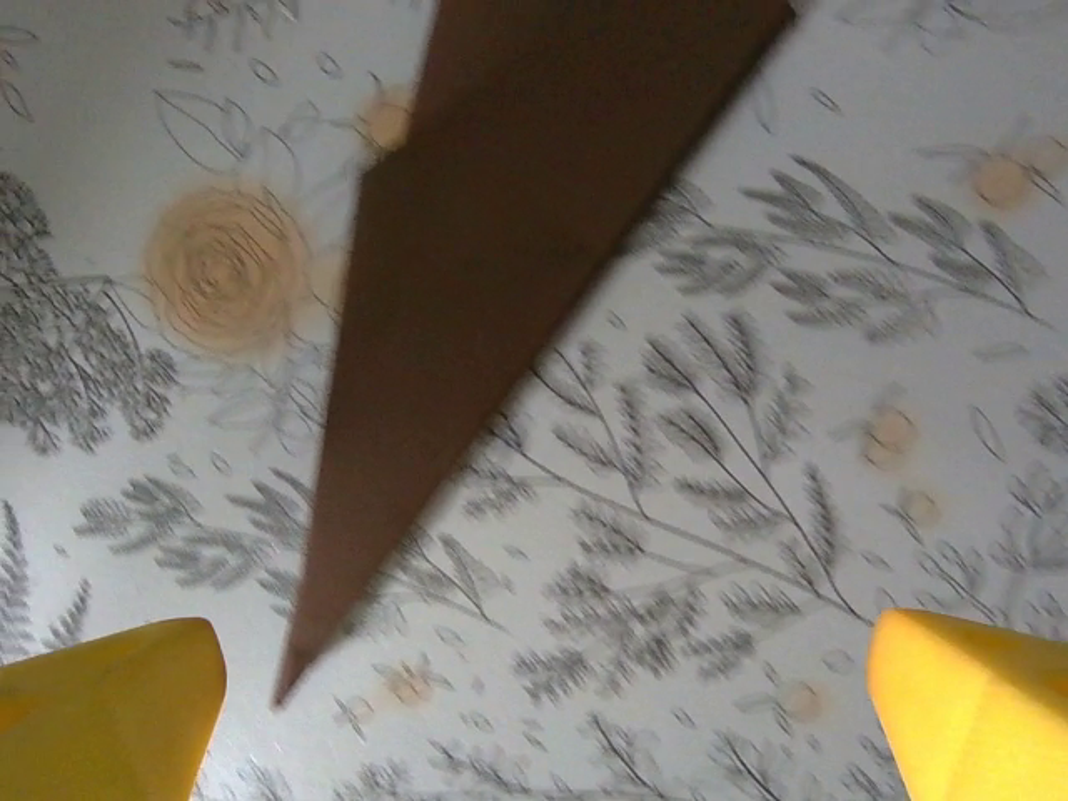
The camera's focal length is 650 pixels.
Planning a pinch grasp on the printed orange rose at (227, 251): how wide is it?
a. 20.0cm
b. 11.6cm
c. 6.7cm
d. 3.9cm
d
